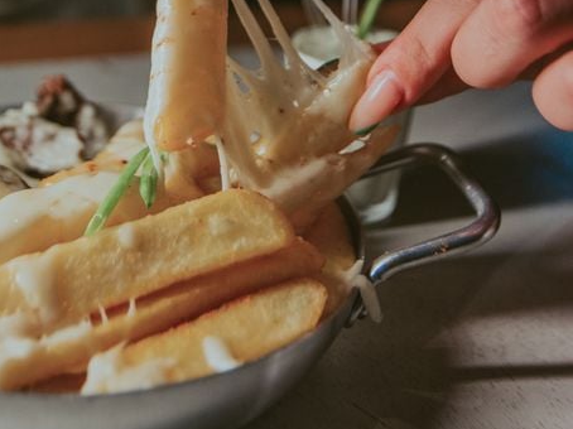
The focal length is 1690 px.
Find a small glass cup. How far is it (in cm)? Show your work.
Pixel: (367, 188)
Endpoints: (327, 29), (390, 216)
Apparent size = sqrt((390 - 327)**2 + (216 - 29)**2) = 197 px
True size ~ 6.5 cm
Distance from the camera = focal length * true size / apparent size = 1690 * 6.5 / 197 = 55.8 cm
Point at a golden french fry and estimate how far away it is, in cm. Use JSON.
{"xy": [112, 328], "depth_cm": 40.6}
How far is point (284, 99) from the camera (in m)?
0.475
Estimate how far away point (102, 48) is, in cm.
72.8
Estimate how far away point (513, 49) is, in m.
0.445
